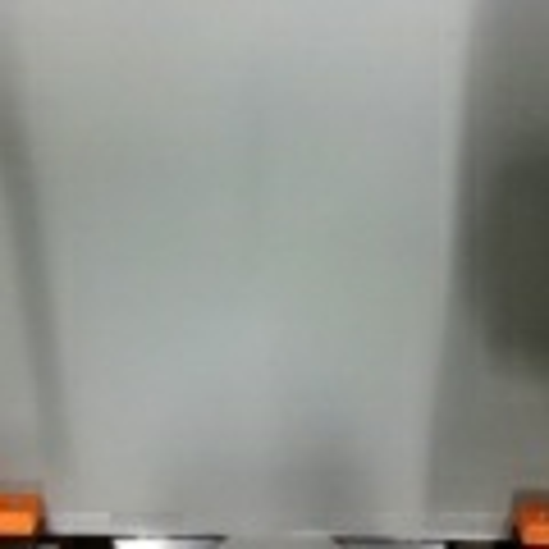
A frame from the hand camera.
Find the distance between the spot at (139, 89) and the camera. No need to be exact. Don't use digits.
thirty centimetres
Please report the distance between the lens and the spot at (38, 313). No need to be exact. Don't use digits.
thirty-four centimetres
Quick one: depth of the spot at (487, 363)? No need to be exact. Don't use digits.
thirty-five centimetres
